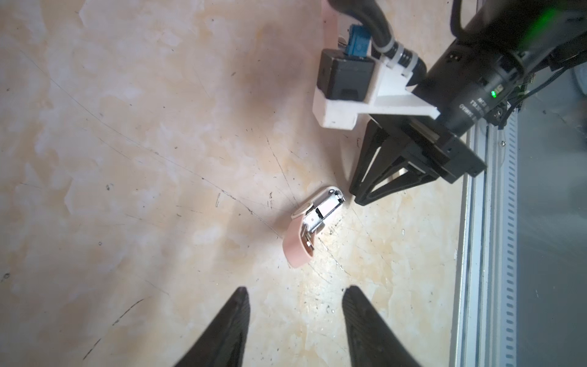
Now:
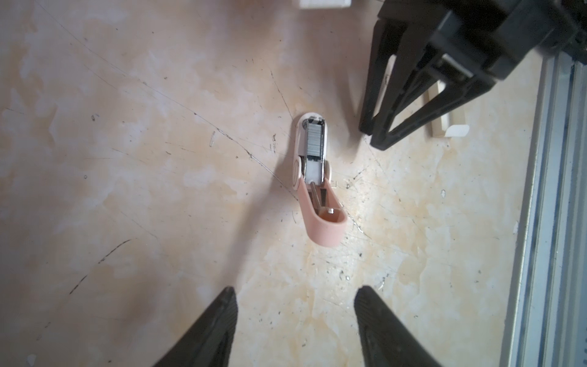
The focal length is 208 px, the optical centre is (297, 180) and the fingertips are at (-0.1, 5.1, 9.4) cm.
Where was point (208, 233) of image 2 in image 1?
[215, 285]
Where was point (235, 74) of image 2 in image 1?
[237, 142]
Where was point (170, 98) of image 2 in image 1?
[180, 165]
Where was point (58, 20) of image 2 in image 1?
[74, 97]
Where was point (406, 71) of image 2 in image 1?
[385, 165]
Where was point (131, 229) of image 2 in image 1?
[144, 289]
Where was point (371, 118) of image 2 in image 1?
[359, 185]
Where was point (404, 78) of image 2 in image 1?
[384, 168]
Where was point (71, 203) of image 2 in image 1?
[86, 270]
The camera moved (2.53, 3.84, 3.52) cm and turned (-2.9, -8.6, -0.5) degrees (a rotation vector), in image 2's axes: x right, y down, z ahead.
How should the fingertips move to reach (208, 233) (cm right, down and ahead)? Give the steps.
Same point in image 1: (215, 285)
Lens distortion: small
With the camera's turn undone = (215, 285) rotated by (2.9, 8.6, 0.5) degrees = (250, 267)
Parallax in x = 250 − 208 = 42 px
Pixels from centre = 250 − 297 = -47 px
Depth = (focal length × move right − pixels from centre × move ahead) ÷ parallax = (208 × 2.53 − (-47) × 3.52) ÷ 42 = (526.24 − (-165.44)) ÷ 42 = 691.68 ÷ 42 = 16.5 cm
Right of the camera ≈ -7.0 cm
Down from the camera ≈ 3.9 cm
Offset = (right, down, depth) − fingertips = (-7.0, 3.9, 16.5) − (-0.1, 5.1, 9.4) = (-6.9, -1.2, 7.1) cm
Between the fingers? no
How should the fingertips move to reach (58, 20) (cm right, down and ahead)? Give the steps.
Same point in image 1: (74, 97)
Lens distortion: small
With the camera's turn undone = (74, 97) rotated by (2.9, 8.6, 0.5) degrees = (129, 95)
Parallax in y = 95 − 20 = 75 px
Pixels from centre = 95 − 180 = -85 px
Depth = (focal length × move down − pixels from centre × move ahead) ÷ parallax = (208 × 3.84 − (-85) × 3.52) ÷ 75 = (798.72 − (-299.2)) ÷ 75 = 1097.92 ÷ 75 = 14.6 cm
Right of the camera ≈ -16.9 cm
Down from the camera ≈ -10.5 cm
Offset = (right, down, depth) − fingertips = (-16.9, -10.5, 14.6) − (-0.1, 5.1, 9.4) = (-16.8, -15.6, 5.2) cm
Between the fingers? no
